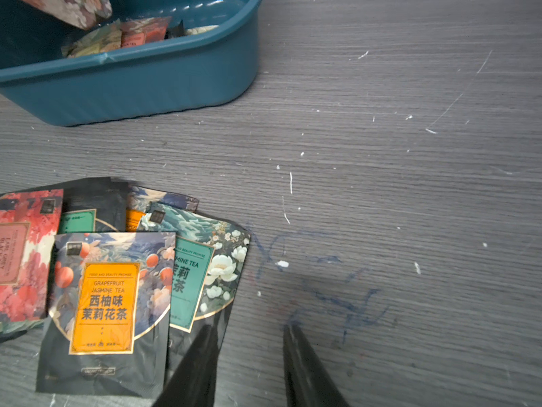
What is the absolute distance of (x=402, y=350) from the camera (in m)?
0.13

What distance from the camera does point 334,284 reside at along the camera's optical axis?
0.462 feet

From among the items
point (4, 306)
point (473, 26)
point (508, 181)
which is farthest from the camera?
point (473, 26)

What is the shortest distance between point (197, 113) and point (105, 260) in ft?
0.43

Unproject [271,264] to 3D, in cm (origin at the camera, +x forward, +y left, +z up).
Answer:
(14.8, 0.0, -3.7)

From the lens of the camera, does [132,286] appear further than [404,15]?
No

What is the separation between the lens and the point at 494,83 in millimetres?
185

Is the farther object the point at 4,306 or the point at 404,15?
the point at 404,15

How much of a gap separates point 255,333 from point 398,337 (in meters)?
0.08

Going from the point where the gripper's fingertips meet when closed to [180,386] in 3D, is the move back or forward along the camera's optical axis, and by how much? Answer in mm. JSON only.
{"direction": "back", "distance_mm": 33}

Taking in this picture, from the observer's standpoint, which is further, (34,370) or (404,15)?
(404,15)

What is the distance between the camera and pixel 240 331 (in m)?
0.13

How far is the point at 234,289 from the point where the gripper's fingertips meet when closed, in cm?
5.0

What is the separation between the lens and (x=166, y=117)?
20.0cm

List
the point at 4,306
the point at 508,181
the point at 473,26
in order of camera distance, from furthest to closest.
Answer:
1. the point at 473,26
2. the point at 508,181
3. the point at 4,306

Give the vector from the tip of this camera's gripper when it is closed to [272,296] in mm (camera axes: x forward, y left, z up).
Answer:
(46, -6, -3)

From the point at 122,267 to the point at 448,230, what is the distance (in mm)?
203

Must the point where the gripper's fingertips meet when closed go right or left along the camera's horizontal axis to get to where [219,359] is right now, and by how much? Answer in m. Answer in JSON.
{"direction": "left", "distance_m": 0.024}

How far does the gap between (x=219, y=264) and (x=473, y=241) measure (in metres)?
0.15

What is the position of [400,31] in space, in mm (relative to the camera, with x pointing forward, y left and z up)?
(213, -116, 144)

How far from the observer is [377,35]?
0.21 m

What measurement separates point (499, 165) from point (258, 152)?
0.534 ft

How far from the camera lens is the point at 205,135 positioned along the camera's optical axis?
0.19 m

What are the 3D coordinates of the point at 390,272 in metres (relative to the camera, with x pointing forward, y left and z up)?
(0.141, -0.071, -0.039)

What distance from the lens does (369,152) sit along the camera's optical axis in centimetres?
17.2

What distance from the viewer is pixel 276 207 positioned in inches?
6.36

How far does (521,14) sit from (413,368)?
28.1 centimetres
